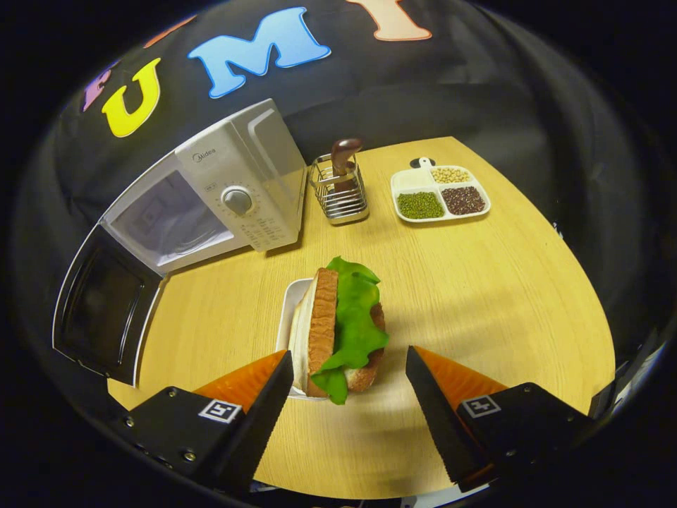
Is the wooden table near [491, 296] more remote from the camera than the brown-handled utensil near [338, 187]?
no

Is the point at [268, 248] more remote from the camera than the point at [252, 320]?
yes

Is the point at [168, 244] more remote from the camera than the white microwave near [223, 205]?
yes

Is the point at [435, 240] more remote from the camera than the point at [440, 341]?
yes

distance camera the point at [171, 173]
Use m.
Approximately 0.247 metres.

Say the depth of the point at [468, 267]. Use m.
Maybe 0.255 metres.

